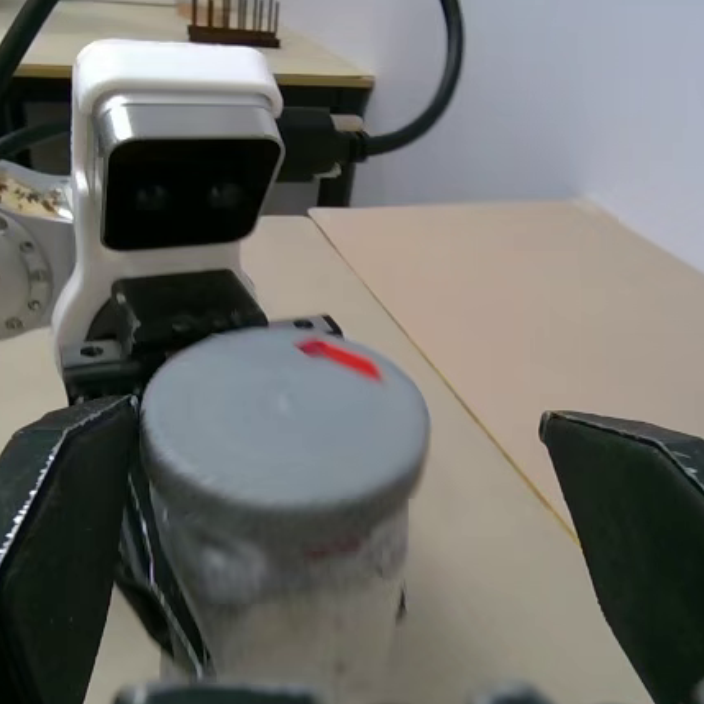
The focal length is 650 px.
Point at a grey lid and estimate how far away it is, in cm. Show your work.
Location: (273, 437)
Opposite edges: (143, 432), (427, 432)
Size in pixels = 427 − 143 = 284 px
Physical size ≈ 4.6 cm
Distance from the camera = focal length × physical size / size in pixels = 650 × 4.6 / 284 = 10.5 cm
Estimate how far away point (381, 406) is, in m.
0.11
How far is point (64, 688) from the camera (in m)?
0.07
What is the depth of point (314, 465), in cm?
9.7
